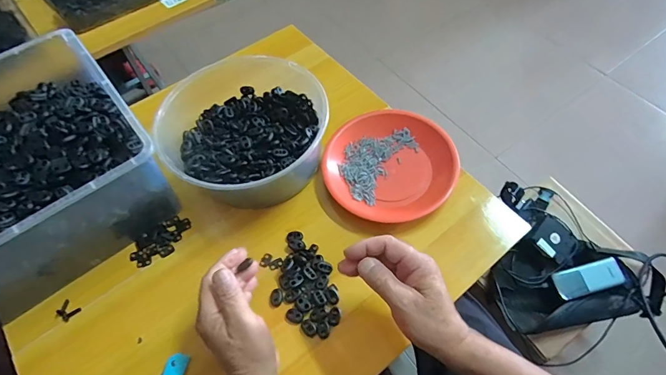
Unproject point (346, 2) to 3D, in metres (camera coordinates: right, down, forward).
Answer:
(0.081, -0.973, 1.988)

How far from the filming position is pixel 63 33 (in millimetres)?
587

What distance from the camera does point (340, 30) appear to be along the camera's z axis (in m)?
2.059

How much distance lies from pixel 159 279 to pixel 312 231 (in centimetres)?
20.5

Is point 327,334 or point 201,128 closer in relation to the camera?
point 327,334

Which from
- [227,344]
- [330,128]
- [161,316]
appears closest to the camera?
[227,344]

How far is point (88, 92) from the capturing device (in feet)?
1.935

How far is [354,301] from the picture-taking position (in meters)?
0.474

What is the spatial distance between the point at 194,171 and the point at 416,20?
6.074 ft

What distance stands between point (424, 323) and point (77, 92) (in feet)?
1.897

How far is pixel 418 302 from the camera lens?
339 mm

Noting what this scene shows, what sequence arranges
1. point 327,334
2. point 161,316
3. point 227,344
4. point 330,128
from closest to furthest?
point 227,344
point 327,334
point 161,316
point 330,128

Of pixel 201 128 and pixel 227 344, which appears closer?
pixel 227 344

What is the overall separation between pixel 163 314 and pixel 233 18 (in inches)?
66.28

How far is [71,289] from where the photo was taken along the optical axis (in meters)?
0.533

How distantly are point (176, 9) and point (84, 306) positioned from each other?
646mm

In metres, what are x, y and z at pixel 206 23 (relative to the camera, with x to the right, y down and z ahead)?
(-0.554, -0.738, 1.778)

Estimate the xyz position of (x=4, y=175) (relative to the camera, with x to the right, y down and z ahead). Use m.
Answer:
(-0.402, -0.015, 0.521)

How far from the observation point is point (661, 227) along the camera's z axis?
1.195 metres

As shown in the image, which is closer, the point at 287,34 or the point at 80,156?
the point at 80,156

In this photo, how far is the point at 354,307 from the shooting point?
47.1 centimetres

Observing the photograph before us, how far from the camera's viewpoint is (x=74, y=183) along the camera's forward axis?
0.504 metres

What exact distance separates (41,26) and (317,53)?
614 mm
